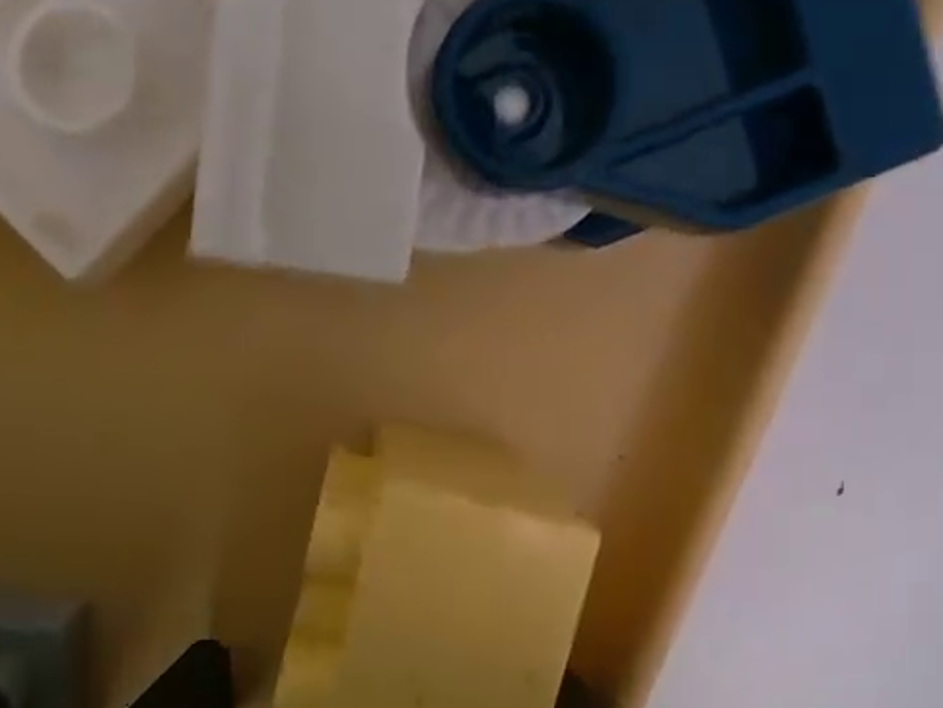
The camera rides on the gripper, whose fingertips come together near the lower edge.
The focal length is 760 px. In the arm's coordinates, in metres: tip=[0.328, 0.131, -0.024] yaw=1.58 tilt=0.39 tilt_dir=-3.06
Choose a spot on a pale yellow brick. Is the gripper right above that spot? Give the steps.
Pale yellow brick: at (444, 668)
Spot straight below the gripper: (366, 677)
Offset right in the picture: about 0.008 m
Offset up in the picture: about 0.013 m
Picture right, in the arm's axes = (cos(yaw), sin(yaw)) = (cos(1.58), sin(1.58)) = (-0.009, 1.000)
Picture up, in the arm's axes = (-sin(yaw), cos(yaw)) = (-1.000, -0.009)
Move = offset right * picture right + offset up * picture up = 0.008 * (-0.009, 1.000) + 0.013 * (-1.000, -0.009) = (-0.013, 0.008) m
Target = tip + move = (0.328, 0.131) + (-0.013, 0.008) = (0.315, 0.139) m
Length of the move = sqrt((-0.013)^2 + 0.008^2) = 0.015 m
Lined up (within 0.02 m)? 0.015 < 0.02, so yes
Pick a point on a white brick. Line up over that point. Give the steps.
White brick: at (76, 65)
Spot straight below the gripper: (366, 677)
Offset right in the picture: about -0.028 m
Offset up in the picture: about 0.069 m
Picture right, in the arm's axes = (cos(yaw), sin(yaw)) = (cos(1.58), sin(1.58)) = (-0.009, 1.000)
Picture up, in the arm's axes = (-sin(yaw), cos(yaw)) = (-1.000, -0.009)
Move = offset right * picture right + offset up * picture up = -0.028 * (-0.009, 1.000) + 0.069 * (-1.000, -0.009) = (-0.069, -0.029) m
Target = tip + move = (0.328, 0.131) + (-0.069, -0.029) = (0.259, 0.102) m
Length of the move = sqrt((-0.069)^2 + (-0.029)^2) = 0.075 m
Lined up before moving (within 0.02 m)? 0.075 >= 0.02, so no
